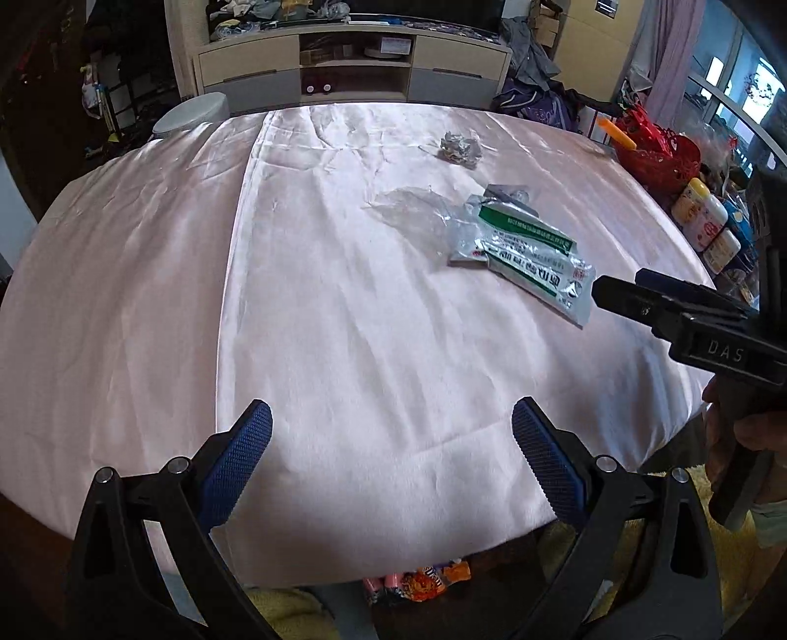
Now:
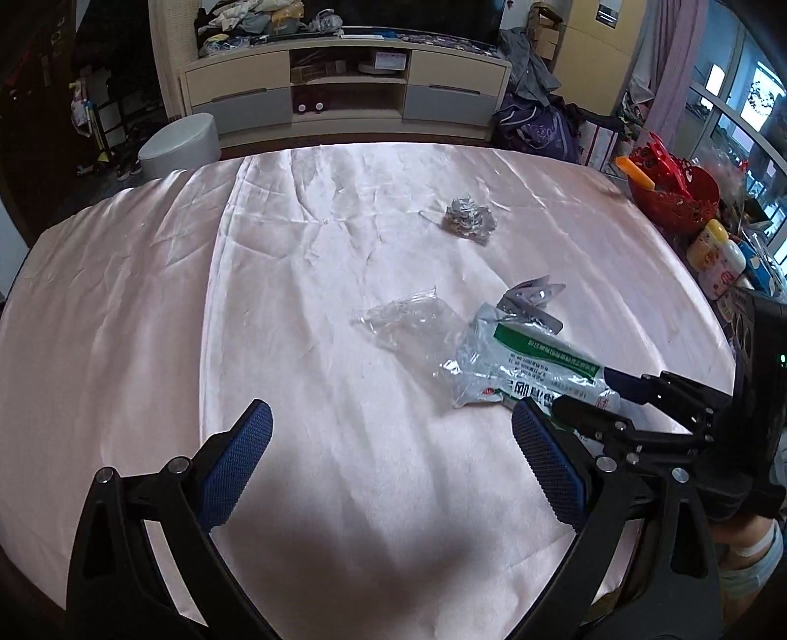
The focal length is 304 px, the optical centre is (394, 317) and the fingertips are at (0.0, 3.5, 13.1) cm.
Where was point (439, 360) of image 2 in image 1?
[433, 228]
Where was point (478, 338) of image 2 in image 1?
[465, 216]
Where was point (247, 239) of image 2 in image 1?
[275, 159]
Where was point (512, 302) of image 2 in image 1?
[494, 194]
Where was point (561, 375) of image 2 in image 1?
[539, 248]
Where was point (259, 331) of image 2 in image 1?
[285, 213]
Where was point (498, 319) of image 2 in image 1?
[481, 202]
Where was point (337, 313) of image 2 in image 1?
[350, 202]
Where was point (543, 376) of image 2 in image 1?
[523, 249]
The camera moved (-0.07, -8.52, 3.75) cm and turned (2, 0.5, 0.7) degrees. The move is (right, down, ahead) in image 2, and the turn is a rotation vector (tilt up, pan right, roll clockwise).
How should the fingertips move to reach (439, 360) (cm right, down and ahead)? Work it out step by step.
In image 1: (433, 228)
Lens distortion: small
Corrected for the turn = (433, 228) rotated by (-2, -0.5, -0.7) degrees = (429, 239)
Shift in y = 239 - 360 = -121 px
Pixels from centre = 239 - 317 = -78 px
Depth = (focal length * move down - pixels from centre * move ahead) / shift = (304 * (-8.52) - (-78) * 3.75) / (-121) = (-2590.08 - (-292.5)) / (-121) = -2297.58 / (-121) = 19.0 cm
Right of the camera = (x - centre x) * depth / focal length = (439 - 394) * 19.0 / 304 = 2.8 cm
Down from the camera = (y - centre y) * depth / focal length = (360 - 317) * 19.0 / 304 = 2.7 cm
From the fingertips = (right, down, depth) - fingertips = (2.8, 2.7, 19.0) - (0.0, 3.5, 13.1) = (2.8, -0.8, 5.9) cm
Between the fingers? no
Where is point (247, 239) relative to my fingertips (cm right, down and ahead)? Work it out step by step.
In image 1: (275, 159)
Lens distortion: too large to triangulate
Depth ~ 23.5 cm
Right of the camera ~ -12.8 cm
Down from the camera ~ -6.8 cm
From the fingertips = (right, down, depth) - fingertips = (-12.8, -6.8, 23.5) - (0.0, 3.5, 13.1) = (-12.8, -10.3, 10.4) cm
Between the fingers? no
